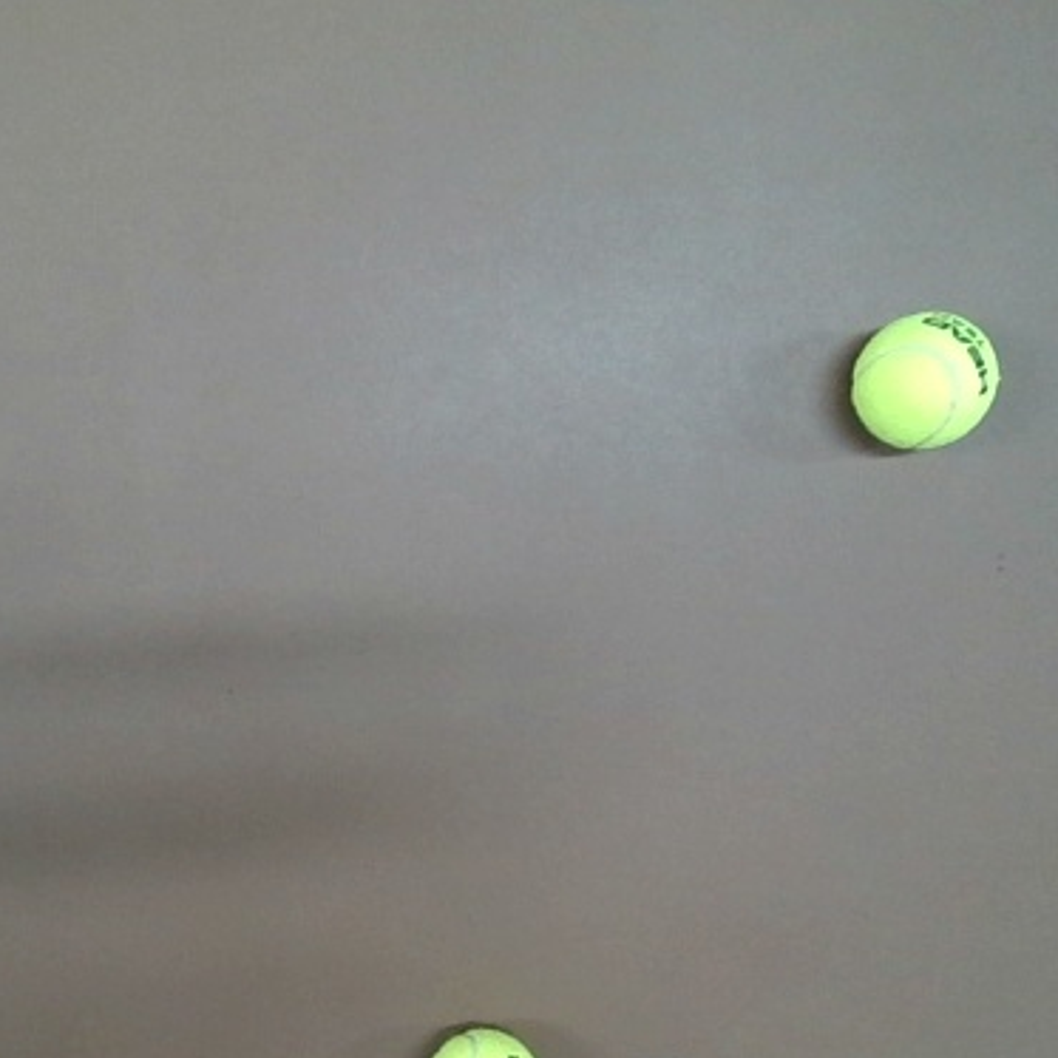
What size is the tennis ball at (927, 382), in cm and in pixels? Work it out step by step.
Physical size: about 6.5 cm
Edge pixels: (877, 333), (972, 427)
Size in pixels = sqrt((972 - 877)^2 + (427 - 333)^2) = 134 px
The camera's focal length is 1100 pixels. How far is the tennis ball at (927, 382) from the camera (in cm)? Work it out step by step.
Distance = focal length * physical size / size in pixels = 1100 * 6.5 / 134 = 53.4 cm
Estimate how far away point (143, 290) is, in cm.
59.4
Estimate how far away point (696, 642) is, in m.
0.615
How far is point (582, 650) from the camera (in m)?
0.620
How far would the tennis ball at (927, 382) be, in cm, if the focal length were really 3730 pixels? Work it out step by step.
Distance = focal length * physical size / size in pixels = 3730 * 6.5 / 134 = 180.9 cm
